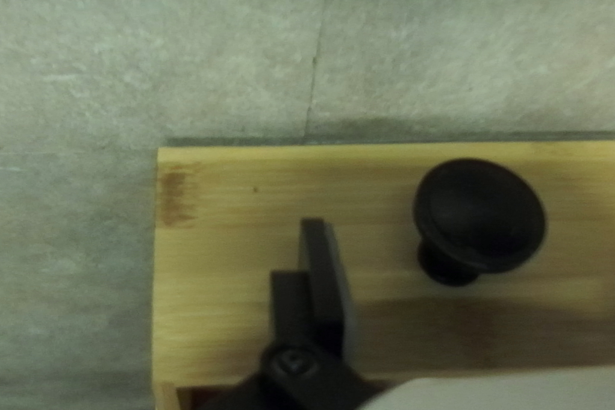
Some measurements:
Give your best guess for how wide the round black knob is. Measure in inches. 1.2
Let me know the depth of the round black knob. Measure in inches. 6.2
